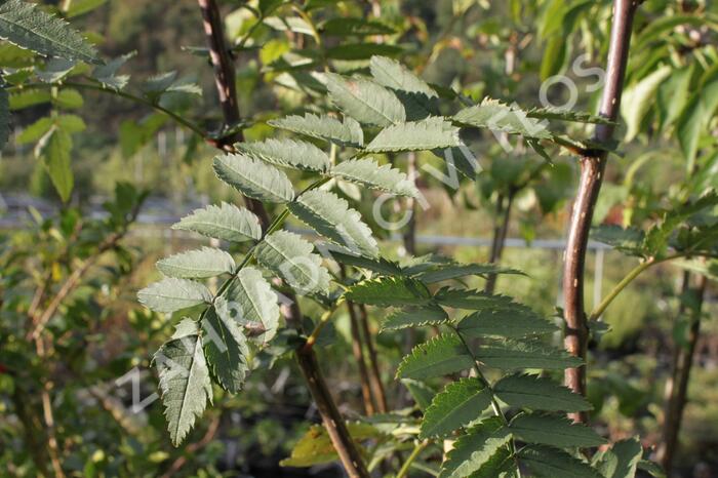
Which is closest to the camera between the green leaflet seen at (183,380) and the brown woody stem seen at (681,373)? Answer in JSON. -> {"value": "green leaflet"}
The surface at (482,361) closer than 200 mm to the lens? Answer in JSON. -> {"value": false}
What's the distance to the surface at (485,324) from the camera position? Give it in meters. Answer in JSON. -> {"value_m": 0.469}
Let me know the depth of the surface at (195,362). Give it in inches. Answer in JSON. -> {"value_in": 17.2}
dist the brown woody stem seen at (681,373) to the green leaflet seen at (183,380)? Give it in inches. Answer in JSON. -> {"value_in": 20.0}
